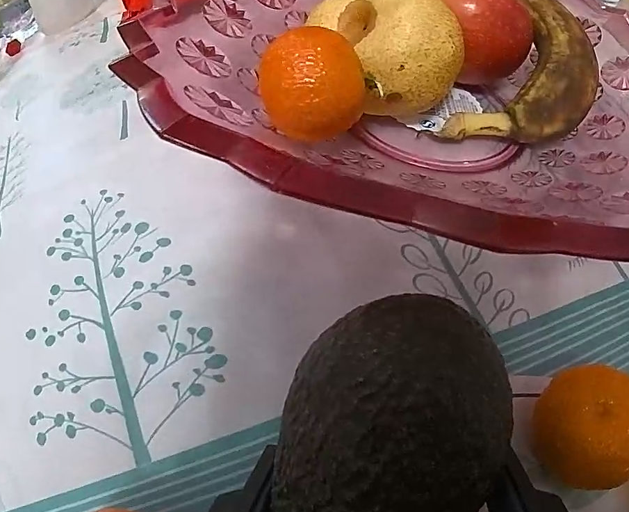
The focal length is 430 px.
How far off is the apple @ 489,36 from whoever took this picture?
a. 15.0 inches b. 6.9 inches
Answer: b
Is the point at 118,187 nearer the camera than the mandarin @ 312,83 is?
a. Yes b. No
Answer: b
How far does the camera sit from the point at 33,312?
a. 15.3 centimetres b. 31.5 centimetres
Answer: a
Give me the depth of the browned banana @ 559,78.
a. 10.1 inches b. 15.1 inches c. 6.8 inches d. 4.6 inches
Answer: c
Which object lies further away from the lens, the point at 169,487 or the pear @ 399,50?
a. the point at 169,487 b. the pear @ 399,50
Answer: b
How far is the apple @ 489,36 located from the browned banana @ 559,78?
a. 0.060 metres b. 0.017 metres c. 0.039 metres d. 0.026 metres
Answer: c
